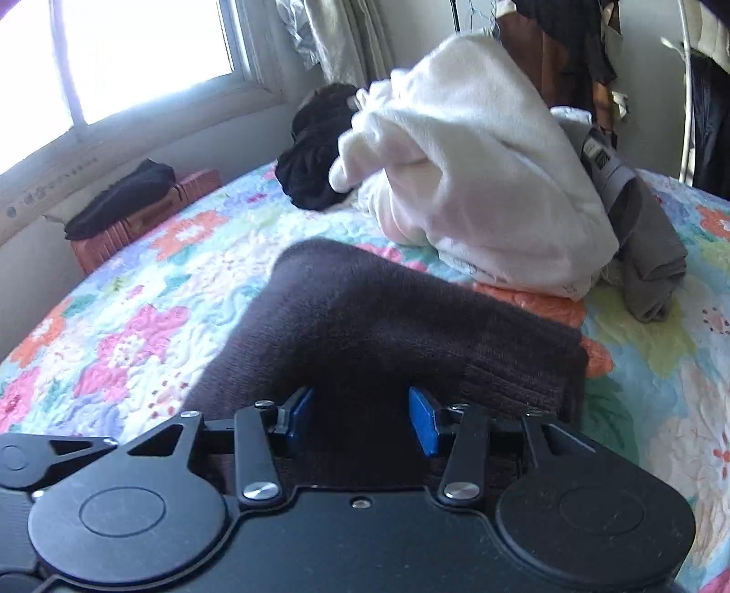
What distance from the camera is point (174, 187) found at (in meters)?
0.733

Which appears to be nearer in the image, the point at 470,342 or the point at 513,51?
the point at 470,342

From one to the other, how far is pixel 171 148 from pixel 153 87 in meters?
0.260

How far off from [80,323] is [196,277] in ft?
0.805

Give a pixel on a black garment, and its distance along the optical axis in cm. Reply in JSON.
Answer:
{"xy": [315, 151], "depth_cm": 58.5}

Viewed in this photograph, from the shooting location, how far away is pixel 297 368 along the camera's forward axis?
0.540ft

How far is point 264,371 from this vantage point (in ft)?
0.543

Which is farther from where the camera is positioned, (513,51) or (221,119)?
(221,119)

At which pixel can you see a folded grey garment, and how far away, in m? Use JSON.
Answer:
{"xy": [647, 255], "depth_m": 0.240}

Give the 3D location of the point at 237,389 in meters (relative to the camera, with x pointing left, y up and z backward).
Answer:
(0.063, -0.037, -0.164)

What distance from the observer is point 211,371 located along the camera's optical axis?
0.593ft

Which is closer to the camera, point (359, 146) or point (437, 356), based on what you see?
point (437, 356)

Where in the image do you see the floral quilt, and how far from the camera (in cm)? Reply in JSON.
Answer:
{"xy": [136, 319], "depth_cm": 38.6}

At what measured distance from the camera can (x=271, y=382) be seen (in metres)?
0.162

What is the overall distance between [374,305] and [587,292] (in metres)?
0.221

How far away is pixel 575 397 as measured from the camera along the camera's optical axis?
0.568 feet

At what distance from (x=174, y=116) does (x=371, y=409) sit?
1211 millimetres

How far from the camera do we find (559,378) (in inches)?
6.24

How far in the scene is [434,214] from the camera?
25.1cm

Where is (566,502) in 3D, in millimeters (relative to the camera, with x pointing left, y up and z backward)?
(-38, -35, -48)
